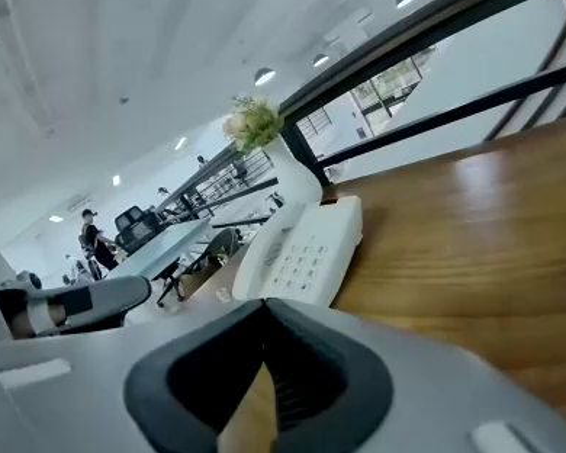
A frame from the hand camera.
point x=389, y=83 distance to camera (meters): 4.8
estimated depth of point x=108, y=28 (meters): 1.8
depth to point x=344, y=76 (meters): 0.5
more distant of point x=141, y=129 / point x=142, y=217: point x=141, y=129
point x=453, y=314 depth (from camera) (meters): 0.2
distance between point x=453, y=314 and point x=141, y=129 (meters): 5.2
